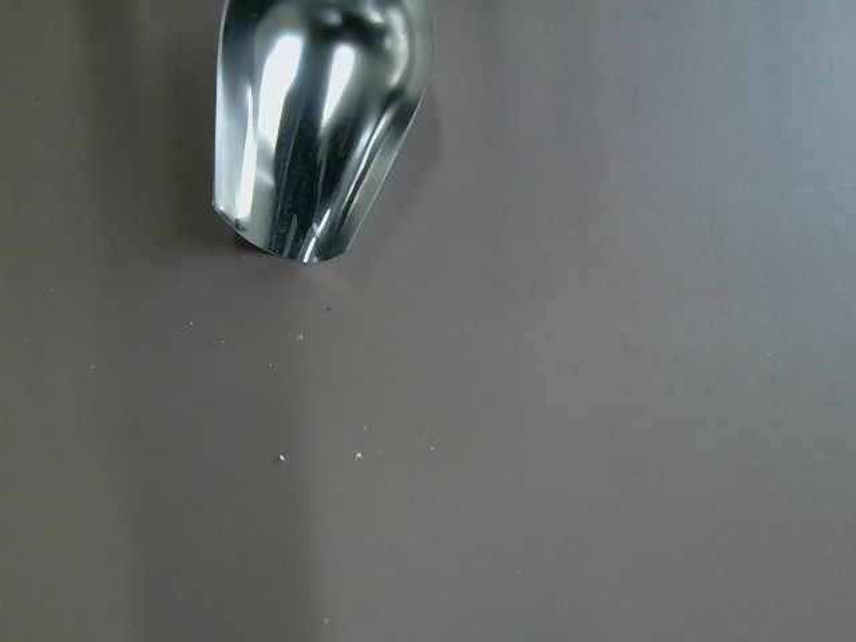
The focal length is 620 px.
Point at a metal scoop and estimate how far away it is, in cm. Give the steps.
Position in the image: (323, 79)
Edges: (215, 127), (407, 132)
Size in the image = sqrt((407 - 215)^2 + (132 - 127)^2) = 192 px
Physical size ≈ 8.9 cm
Depth = focal length * physical size / size in the image = 620 * 8.9 / 192 = 28.7 cm
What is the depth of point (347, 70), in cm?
29.0
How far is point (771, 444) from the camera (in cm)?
32.4
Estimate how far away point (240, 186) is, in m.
0.293
